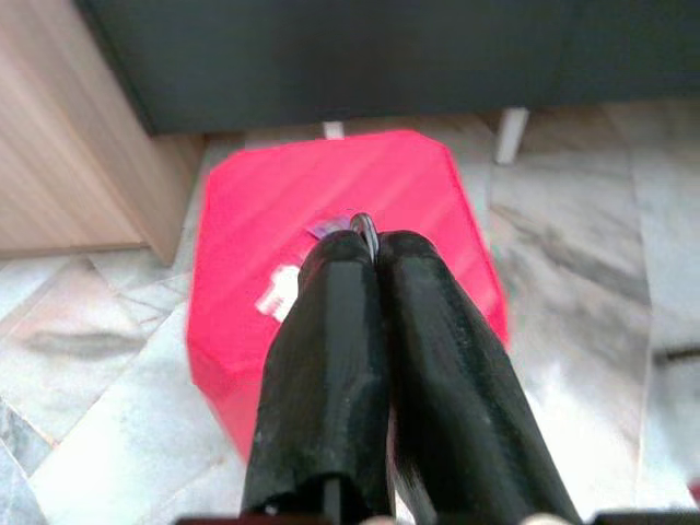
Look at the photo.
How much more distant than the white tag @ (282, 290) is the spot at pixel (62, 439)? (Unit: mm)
404 millimetres.
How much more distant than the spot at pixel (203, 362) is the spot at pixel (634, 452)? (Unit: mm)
339 millimetres.
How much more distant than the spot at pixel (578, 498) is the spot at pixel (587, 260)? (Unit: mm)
238 millimetres.
